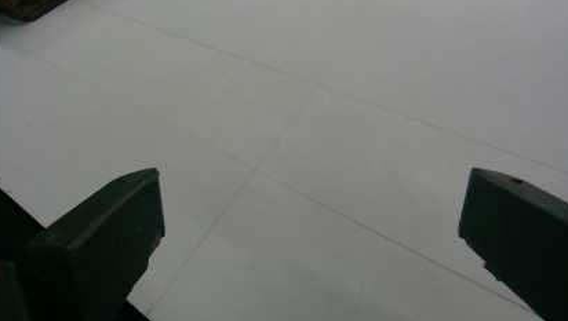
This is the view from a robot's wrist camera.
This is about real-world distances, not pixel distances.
Q1. How far is pixel column 455, row 68 to pixel column 366, row 70?
A1. ~2.8 inches

Q2. How far is pixel column 338, row 58 to pixel column 556, row 132?
A2. ~6.6 inches

Q3. How far is pixel column 108, row 57 to pixel column 142, row 37?
A3. ~1.6 inches

Q4. Which lies at the greater depth: pixel column 536, row 254 or pixel column 556, row 132?
A4. pixel column 556, row 132

